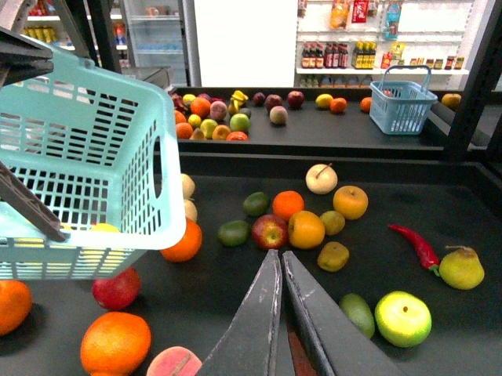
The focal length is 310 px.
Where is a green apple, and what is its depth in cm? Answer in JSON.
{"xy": [402, 318], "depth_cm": 50.3}
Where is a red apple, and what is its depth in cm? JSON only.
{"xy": [269, 232], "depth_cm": 68.7}
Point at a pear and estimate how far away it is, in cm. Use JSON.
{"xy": [460, 267], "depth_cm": 58.5}
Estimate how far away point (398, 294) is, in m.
0.541
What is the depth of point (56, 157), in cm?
55.4
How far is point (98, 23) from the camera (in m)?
0.876
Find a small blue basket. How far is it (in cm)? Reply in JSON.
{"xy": [402, 107], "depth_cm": 120.5}
